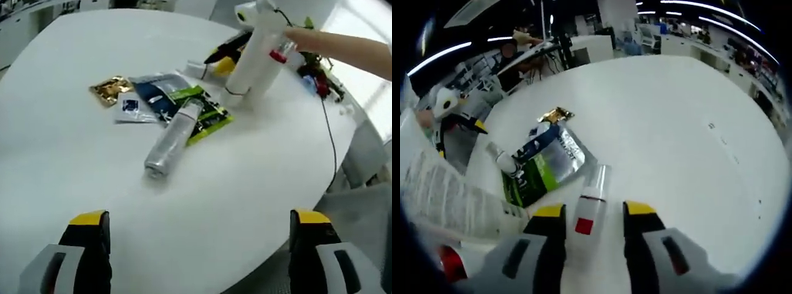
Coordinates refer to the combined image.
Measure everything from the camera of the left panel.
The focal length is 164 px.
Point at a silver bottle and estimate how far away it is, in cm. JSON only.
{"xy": [173, 138], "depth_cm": 17.4}
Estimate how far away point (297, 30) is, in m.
0.23
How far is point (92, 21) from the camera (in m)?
0.42
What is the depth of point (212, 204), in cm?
17.6
